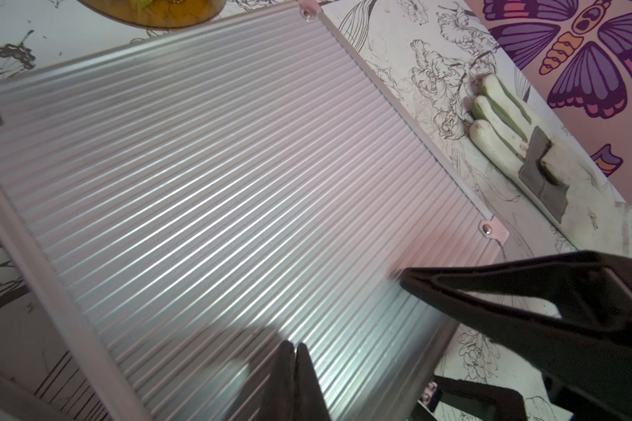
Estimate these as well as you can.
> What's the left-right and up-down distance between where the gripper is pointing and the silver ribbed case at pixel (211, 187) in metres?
Slide 0.035 metres left and 0.051 metres up.
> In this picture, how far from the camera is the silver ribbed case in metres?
I'd say 0.104 metres.
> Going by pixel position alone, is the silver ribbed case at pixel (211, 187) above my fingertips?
Yes.
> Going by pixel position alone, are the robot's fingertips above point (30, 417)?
Yes.
